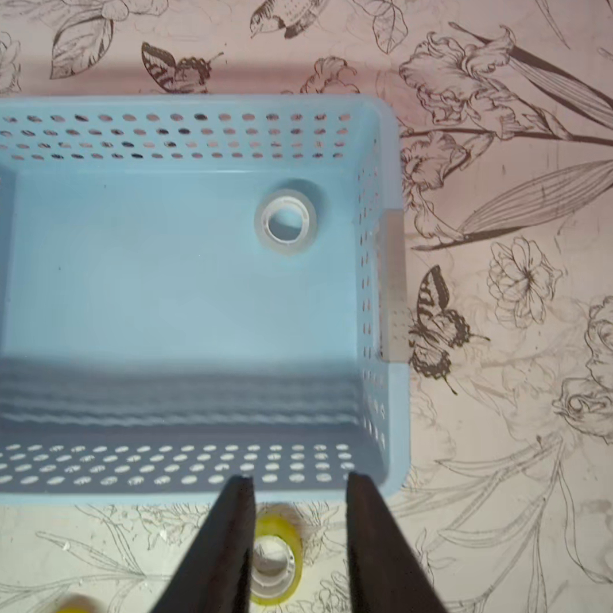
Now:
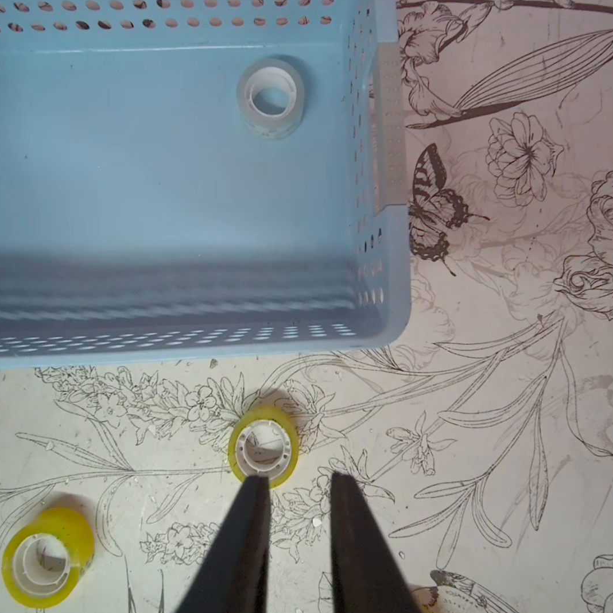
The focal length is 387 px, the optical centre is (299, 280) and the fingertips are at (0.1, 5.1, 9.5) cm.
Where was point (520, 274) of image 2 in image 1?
[519, 395]
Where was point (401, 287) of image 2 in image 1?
[401, 436]
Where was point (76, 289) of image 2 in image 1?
[99, 396]
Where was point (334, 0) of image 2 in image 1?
[346, 144]
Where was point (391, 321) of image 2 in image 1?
[392, 472]
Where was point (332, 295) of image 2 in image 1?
[337, 410]
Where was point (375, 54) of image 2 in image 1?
[381, 217]
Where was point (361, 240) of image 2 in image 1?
[367, 368]
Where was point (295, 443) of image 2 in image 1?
[299, 556]
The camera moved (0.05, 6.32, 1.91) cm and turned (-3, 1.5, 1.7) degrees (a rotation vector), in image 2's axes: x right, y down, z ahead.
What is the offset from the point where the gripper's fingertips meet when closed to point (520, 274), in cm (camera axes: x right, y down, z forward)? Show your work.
Match in image 1: (519, 395)
Lens distortion: small, but non-square pixels can throw off triangulation
Depth ~ 27.5 cm
Right of the camera = (x - centre x) * depth / focal length = (520 - 299) * 27.5 / 387 = 15.7 cm
Down from the camera = (y - centre y) * depth / focal length = (274 - 280) * 27.5 / 387 = -0.4 cm
Offset = (right, down, depth) - fingertips = (15.7, -0.4, 27.5) - (0.1, 5.1, 9.5) = (15.6, -5.5, 18.0) cm
Between the fingers? no
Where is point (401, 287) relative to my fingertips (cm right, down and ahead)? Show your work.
Match in image 1: (401, 436)
Lens distortion: small, but non-square pixels can throw off triangulation
Depth ~ 19.0 cm
Right of the camera = (x - centre x) * depth / focal length = (401 - 299) * 19.0 / 387 = 5.0 cm
Down from the camera = (y - centre y) * depth / focal length = (287 - 280) * 19.0 / 387 = 0.3 cm
Offset = (right, down, depth) - fingertips = (5.0, 0.3, 19.0) - (0.1, 5.1, 9.5) = (4.9, -4.8, 9.5) cm
Between the fingers? no
